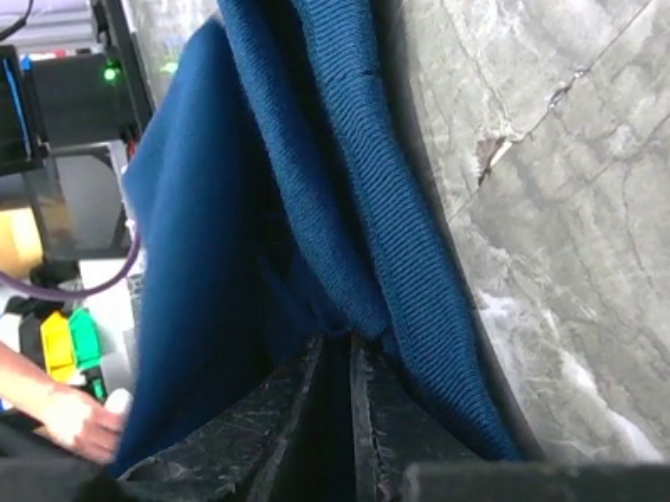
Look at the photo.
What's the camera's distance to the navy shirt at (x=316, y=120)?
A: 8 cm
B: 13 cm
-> B: 13 cm
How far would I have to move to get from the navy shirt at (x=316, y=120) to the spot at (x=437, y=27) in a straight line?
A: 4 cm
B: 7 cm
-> A: 4 cm
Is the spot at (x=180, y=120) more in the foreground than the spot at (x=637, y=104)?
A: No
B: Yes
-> A: No
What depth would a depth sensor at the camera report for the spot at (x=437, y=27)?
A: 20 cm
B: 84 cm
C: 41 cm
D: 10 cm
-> D: 10 cm
